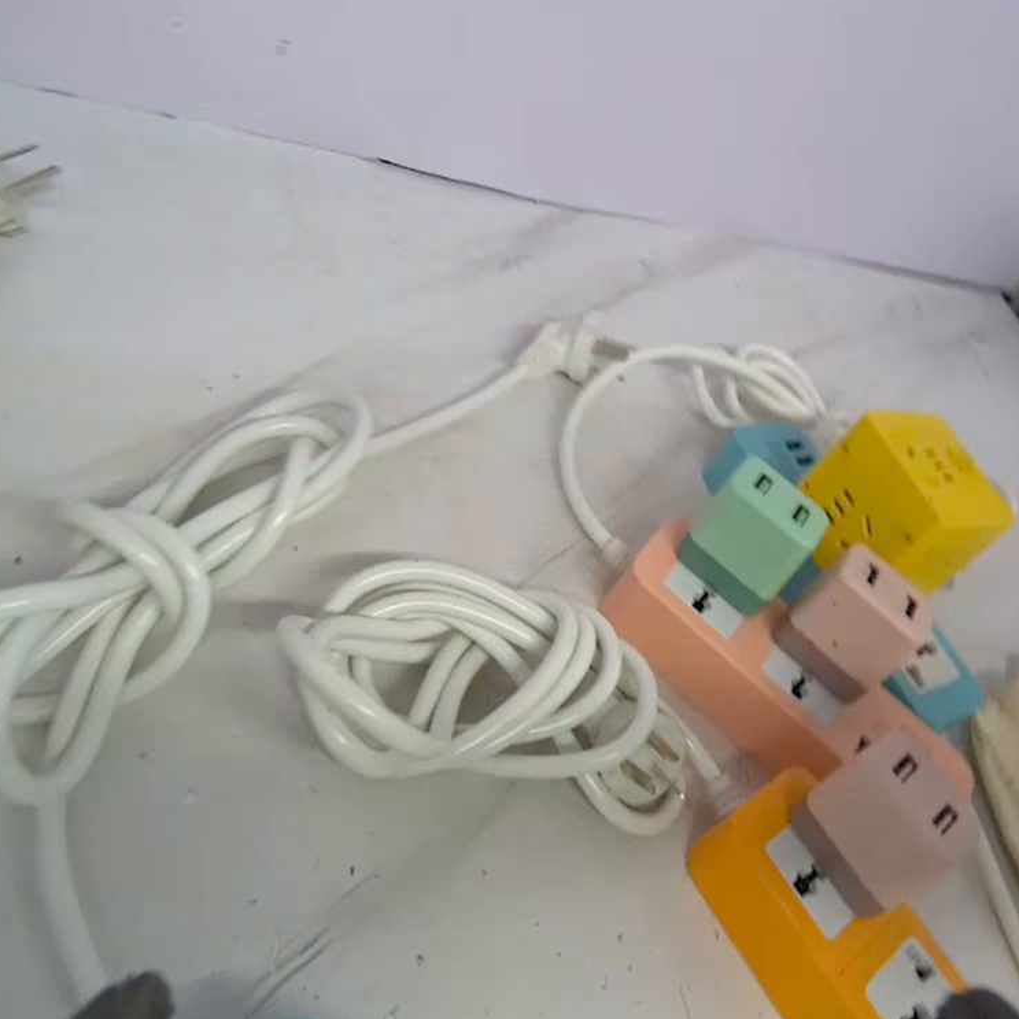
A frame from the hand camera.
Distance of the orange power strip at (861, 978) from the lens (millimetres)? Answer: around 298mm
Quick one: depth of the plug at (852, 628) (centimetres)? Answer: around 35.2cm
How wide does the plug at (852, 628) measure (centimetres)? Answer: around 4.4cm
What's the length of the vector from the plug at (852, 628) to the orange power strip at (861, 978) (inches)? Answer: around 4.5in
